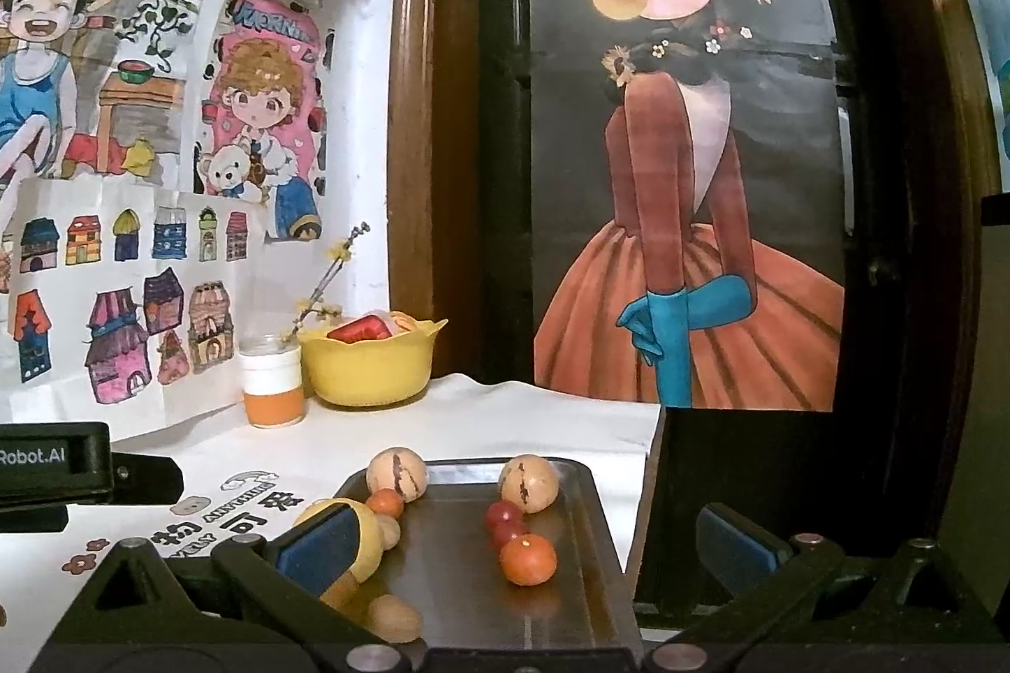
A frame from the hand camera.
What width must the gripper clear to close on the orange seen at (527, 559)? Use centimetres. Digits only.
3.2
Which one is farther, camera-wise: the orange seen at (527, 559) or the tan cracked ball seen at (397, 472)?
tan cracked ball
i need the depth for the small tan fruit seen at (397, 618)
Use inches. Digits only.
9.1
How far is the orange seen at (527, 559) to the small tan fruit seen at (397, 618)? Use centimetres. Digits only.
8.3
